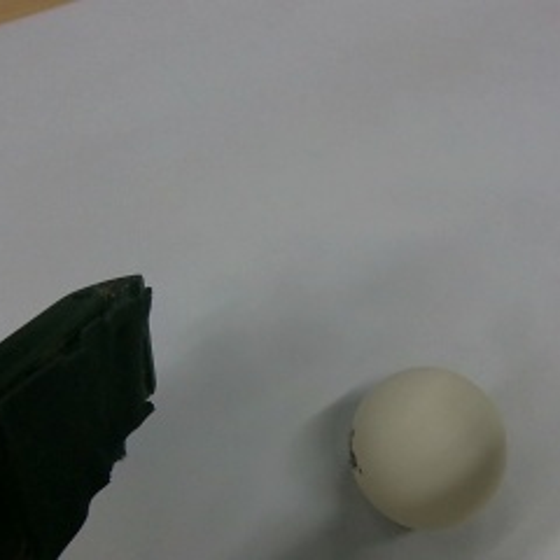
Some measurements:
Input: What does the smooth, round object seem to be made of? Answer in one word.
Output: Plastic
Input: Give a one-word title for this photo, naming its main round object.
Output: Ball
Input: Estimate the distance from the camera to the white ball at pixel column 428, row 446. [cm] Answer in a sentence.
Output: Looking through the camera, the white ball at pixel column 428, row 446 is about 11.8 cm away.
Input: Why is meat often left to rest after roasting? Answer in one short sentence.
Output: Resting helps the meat keep its juices when it is cut.
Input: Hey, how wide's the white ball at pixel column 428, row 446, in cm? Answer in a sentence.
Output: The span of the white ball at pixel column 428, row 446 from edge to edge is 3.8 cm.
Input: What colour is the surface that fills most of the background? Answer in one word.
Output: White
